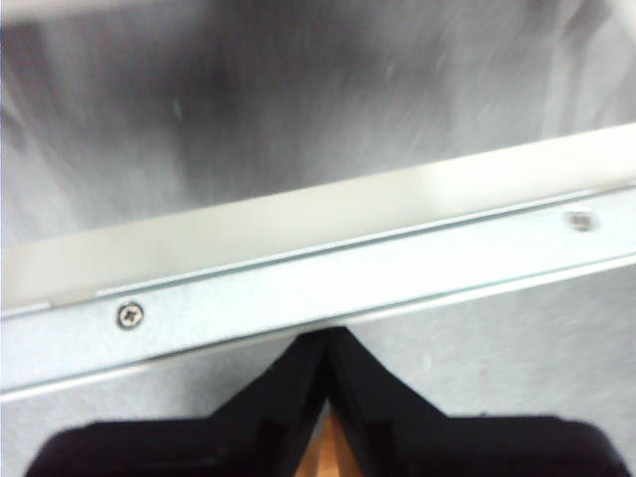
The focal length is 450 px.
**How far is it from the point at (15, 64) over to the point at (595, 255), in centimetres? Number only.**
16.5

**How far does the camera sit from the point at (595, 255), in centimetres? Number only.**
12.4

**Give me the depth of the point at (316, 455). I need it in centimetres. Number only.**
10.2

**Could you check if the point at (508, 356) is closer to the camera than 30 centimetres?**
yep

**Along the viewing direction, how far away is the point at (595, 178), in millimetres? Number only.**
147

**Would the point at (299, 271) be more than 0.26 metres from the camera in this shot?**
nope

